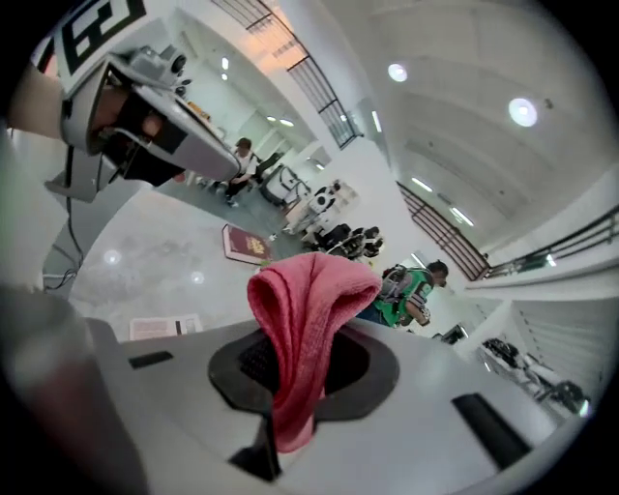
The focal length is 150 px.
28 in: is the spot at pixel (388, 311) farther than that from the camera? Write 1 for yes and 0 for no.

1

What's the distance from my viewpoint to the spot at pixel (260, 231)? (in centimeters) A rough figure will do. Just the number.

252

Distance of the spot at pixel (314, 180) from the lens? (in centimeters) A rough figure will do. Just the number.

440

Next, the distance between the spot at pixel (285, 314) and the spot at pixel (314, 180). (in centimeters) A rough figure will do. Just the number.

477

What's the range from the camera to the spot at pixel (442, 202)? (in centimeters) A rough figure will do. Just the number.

447

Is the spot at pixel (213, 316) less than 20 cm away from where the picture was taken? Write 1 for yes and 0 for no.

0

